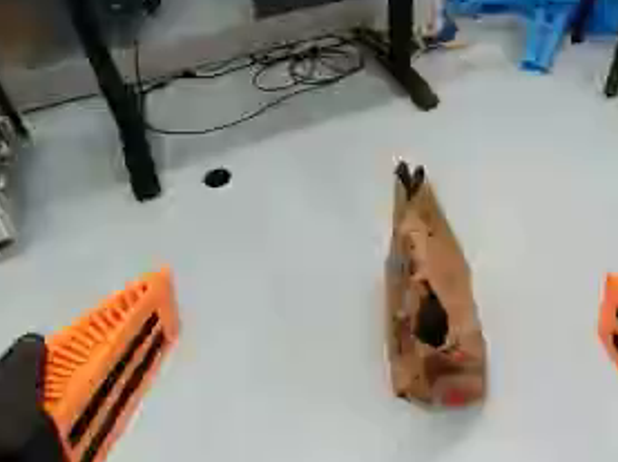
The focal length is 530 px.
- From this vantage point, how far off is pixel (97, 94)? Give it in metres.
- The depth is 1.918 metres.
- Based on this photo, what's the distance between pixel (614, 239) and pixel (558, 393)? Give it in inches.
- 17.6 inches
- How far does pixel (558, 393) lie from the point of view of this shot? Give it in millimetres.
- Roughly 1012 millimetres.
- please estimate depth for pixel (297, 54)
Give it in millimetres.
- That's 1992 millimetres.
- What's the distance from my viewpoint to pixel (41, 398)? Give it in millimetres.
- It's roughly 136 millimetres from the lens.
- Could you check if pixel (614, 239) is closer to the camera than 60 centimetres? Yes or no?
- no
